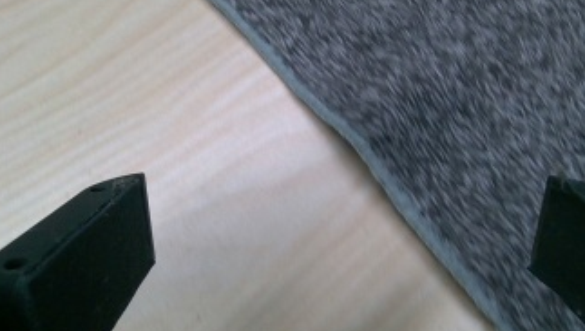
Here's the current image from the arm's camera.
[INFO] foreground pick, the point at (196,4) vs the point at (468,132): the point at (468,132)
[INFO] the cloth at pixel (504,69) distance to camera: 0.165 m
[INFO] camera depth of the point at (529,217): 0.138 m
